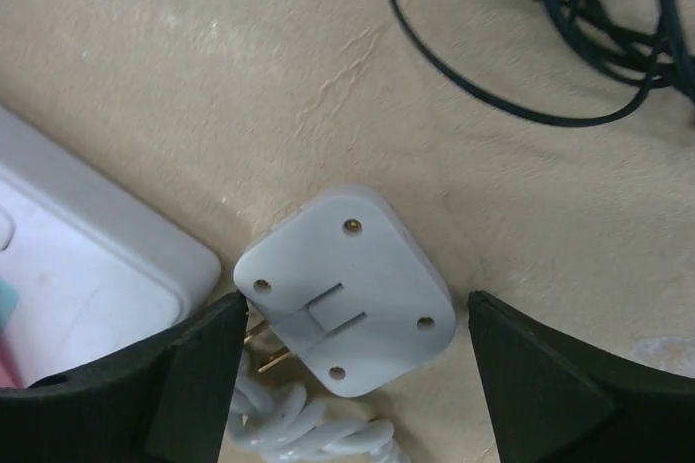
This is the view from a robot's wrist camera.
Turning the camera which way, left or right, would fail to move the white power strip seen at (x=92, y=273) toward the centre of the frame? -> Right.
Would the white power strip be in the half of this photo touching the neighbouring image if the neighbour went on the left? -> Yes.
